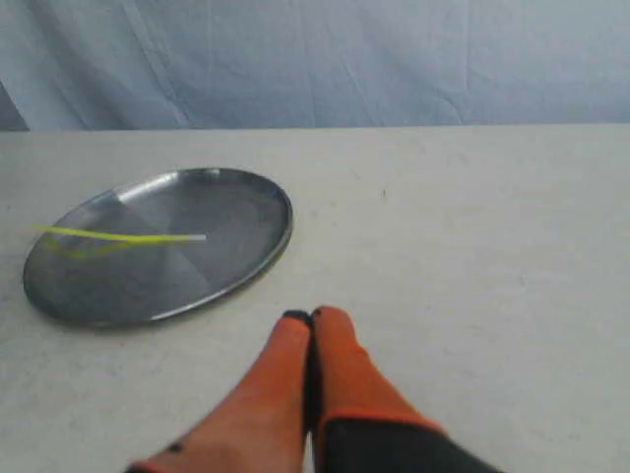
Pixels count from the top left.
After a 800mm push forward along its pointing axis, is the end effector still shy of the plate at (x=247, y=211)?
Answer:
No.
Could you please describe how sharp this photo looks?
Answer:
Soft and slightly blurry
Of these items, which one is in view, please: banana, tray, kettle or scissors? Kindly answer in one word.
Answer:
Tray
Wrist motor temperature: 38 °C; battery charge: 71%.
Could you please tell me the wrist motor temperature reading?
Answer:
The wrist motor temperature is 38 °C.
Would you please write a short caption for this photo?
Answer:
An orange-and-black gripper reaches over a pale table with a thin yellow item resting on a round metal tray.
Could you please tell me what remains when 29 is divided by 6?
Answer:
The remainder when 29 is divided by 6 is 5.
